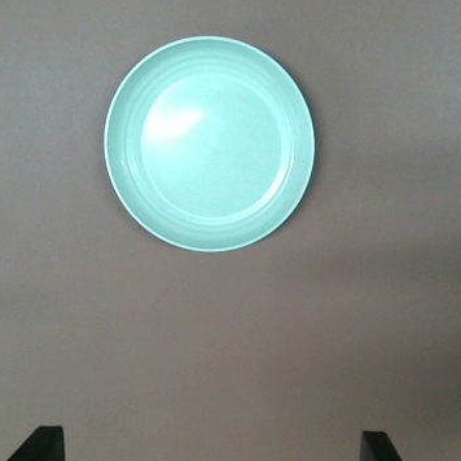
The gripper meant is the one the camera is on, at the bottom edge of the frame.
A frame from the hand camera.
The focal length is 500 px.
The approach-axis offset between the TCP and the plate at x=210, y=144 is 34.4cm.
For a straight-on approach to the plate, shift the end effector 2.4cm left and 15.2cm up.
